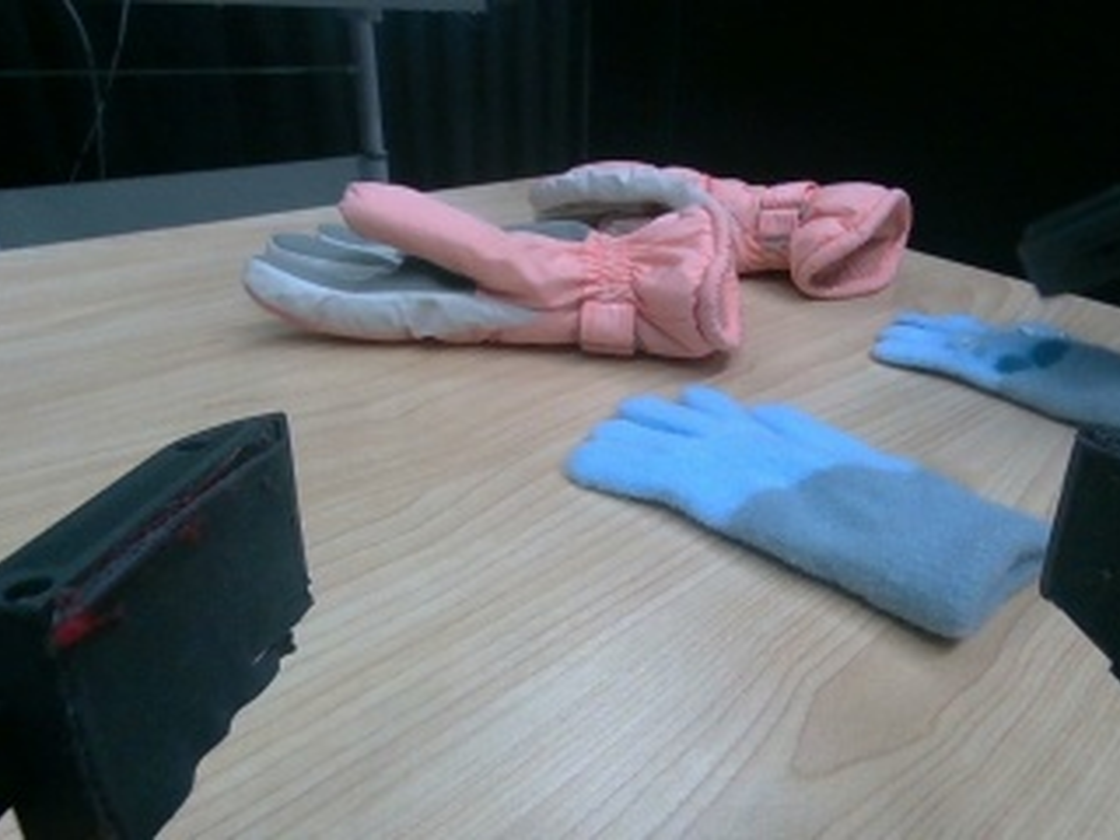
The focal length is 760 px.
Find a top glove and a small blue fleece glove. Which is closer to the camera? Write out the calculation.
Top glove: at (817, 232), depth ≈ 37.9 cm
Small blue fleece glove: at (834, 505), depth ≈ 21.0 cm
Compare the depths: 21.0 < 37.9
Closer to the camera: small blue fleece glove
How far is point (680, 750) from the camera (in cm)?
15.4
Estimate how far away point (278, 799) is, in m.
0.141
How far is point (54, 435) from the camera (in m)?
0.249
